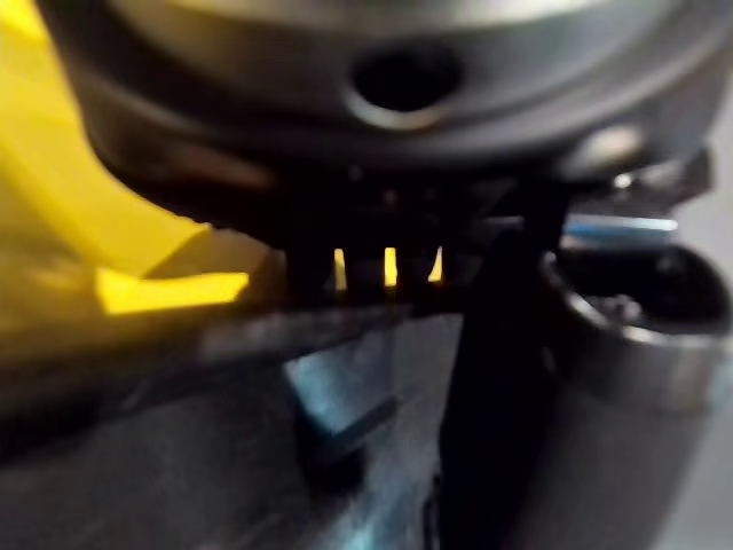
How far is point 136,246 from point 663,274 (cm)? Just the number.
10.4
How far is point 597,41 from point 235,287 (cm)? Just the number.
7.8
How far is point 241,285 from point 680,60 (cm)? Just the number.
8.5
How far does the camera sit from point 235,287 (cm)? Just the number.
8.1
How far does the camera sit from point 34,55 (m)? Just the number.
0.065
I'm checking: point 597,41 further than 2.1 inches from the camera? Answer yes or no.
No.
